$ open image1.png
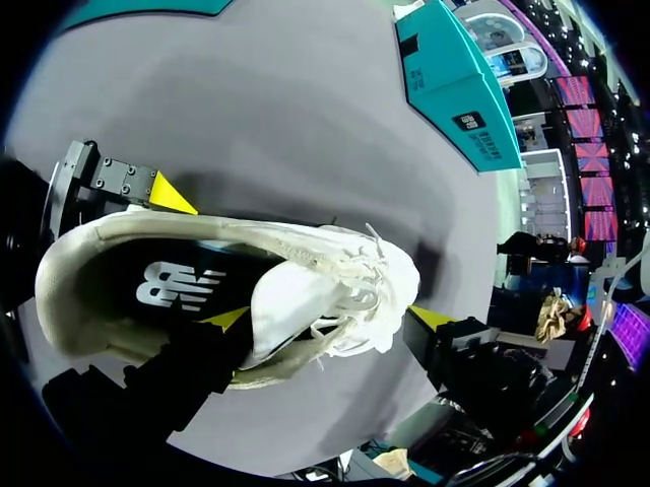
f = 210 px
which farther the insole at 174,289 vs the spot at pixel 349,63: The spot at pixel 349,63.
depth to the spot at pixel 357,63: 0.24 meters.
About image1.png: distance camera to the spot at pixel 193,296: 0.11 meters.
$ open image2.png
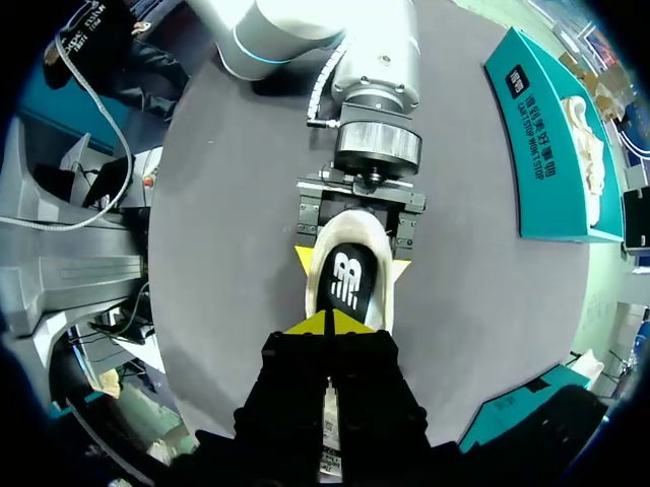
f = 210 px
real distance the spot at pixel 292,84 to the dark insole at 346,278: 0.30 meters.
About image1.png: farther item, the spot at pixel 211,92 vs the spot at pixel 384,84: The spot at pixel 384,84.
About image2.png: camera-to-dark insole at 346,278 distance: 0.22 meters.
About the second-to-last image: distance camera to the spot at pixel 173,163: 0.13 meters.
